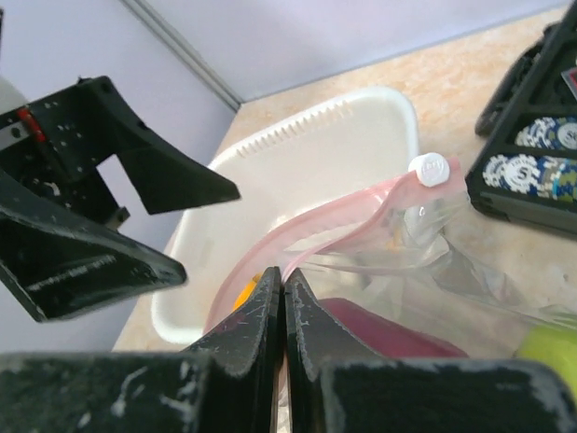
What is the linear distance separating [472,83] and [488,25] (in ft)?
0.451

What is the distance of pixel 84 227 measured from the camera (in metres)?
0.193

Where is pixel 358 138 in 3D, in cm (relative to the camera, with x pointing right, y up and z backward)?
(8.9, 9.8, -50.9)

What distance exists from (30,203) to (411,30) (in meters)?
0.686

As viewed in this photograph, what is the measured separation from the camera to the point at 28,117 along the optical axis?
9.00 inches

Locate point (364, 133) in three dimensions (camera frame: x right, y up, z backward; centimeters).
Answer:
(9.4, 10.2, -50.1)

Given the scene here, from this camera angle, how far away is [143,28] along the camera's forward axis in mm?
896

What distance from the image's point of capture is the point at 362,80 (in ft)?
2.447

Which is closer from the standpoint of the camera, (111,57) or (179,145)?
(111,57)

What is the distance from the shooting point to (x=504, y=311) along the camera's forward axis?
0.359 meters

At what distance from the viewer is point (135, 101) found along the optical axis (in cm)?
88.3

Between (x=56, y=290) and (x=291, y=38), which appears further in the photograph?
(x=291, y=38)

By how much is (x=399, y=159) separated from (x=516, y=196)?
0.160m

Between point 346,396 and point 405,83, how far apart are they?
69.6 cm

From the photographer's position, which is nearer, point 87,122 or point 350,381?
point 350,381

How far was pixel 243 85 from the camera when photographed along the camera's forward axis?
997mm

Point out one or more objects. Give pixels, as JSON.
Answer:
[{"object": "zip-top bag", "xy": [458, 272]}]

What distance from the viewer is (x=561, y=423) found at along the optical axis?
0.030 meters
